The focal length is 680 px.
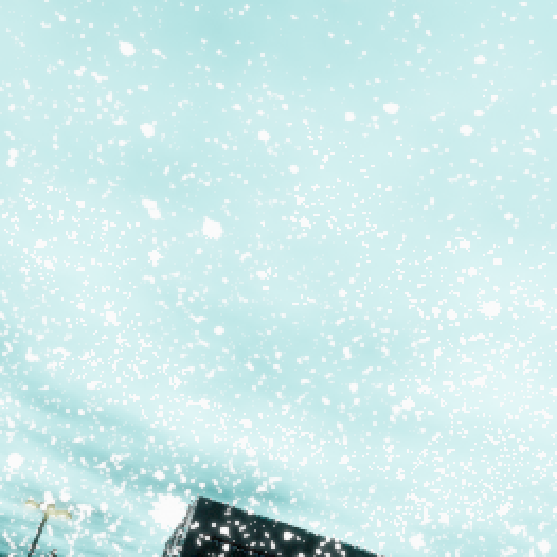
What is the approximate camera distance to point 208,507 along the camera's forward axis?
4421cm

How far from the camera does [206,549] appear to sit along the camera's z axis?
1698 inches

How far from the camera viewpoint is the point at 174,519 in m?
2.95

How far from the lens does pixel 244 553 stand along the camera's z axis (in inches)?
1715

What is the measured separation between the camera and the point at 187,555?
42342 millimetres

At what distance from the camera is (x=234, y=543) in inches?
1717
